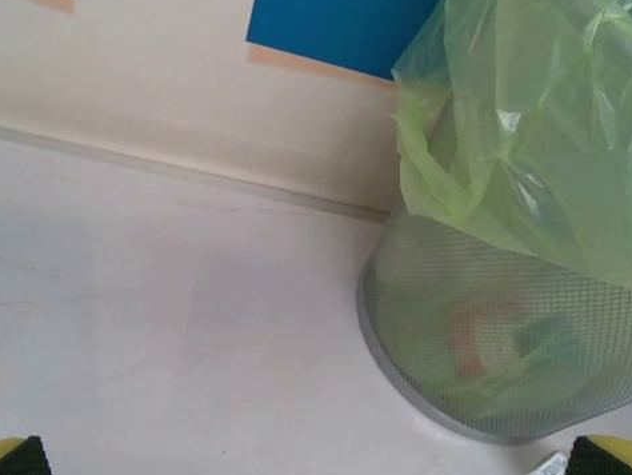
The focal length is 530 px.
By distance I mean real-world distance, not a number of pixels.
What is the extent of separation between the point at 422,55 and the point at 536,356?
0.195 metres

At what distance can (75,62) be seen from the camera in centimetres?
41.9

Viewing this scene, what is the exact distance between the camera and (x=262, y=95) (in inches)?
17.45

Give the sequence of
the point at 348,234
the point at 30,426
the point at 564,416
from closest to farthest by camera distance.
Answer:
the point at 30,426
the point at 564,416
the point at 348,234

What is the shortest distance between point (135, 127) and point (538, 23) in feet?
1.159

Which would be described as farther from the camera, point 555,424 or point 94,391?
point 555,424

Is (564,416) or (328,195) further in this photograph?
(328,195)

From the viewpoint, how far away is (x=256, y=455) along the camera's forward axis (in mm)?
333

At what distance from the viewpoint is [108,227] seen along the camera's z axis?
0.415 metres

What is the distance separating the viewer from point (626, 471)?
77mm

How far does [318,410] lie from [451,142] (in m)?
0.204

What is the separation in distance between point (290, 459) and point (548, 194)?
230mm

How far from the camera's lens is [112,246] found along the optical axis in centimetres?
40.5

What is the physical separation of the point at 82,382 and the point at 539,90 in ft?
1.009

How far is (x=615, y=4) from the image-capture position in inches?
7.92

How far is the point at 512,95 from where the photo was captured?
0.225 metres

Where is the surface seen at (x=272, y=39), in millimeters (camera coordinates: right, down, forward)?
(-33, -151, 408)

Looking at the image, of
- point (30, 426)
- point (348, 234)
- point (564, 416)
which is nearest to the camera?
point (30, 426)

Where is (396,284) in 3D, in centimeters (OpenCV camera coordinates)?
(5.8, 3.4, 37.9)

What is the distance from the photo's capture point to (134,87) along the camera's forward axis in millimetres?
436

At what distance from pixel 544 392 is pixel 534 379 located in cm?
1.8

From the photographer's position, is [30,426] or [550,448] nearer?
[30,426]

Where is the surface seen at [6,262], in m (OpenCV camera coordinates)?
(-0.224, 0.018, 0.368)
